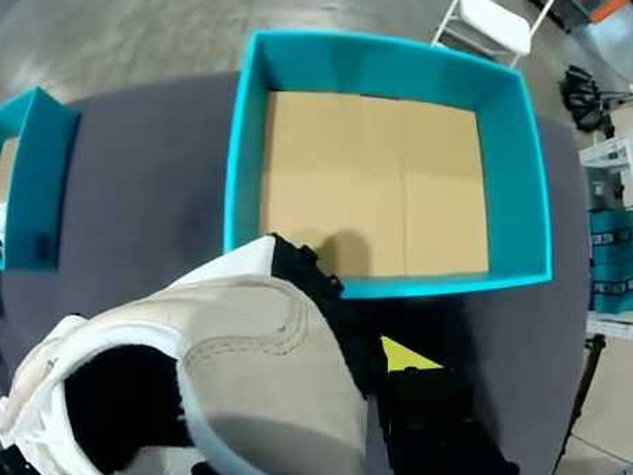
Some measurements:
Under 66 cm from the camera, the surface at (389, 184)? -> Yes
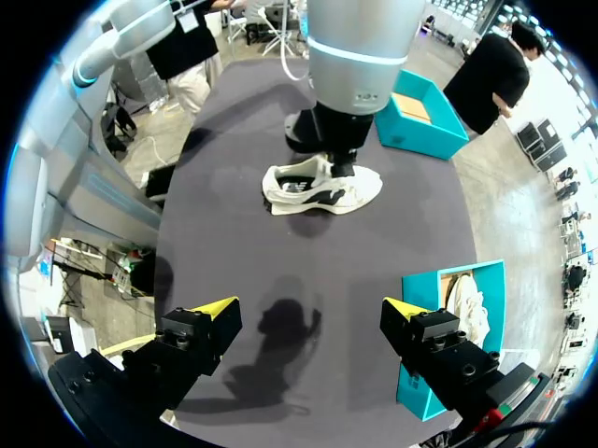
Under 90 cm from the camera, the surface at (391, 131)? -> Yes
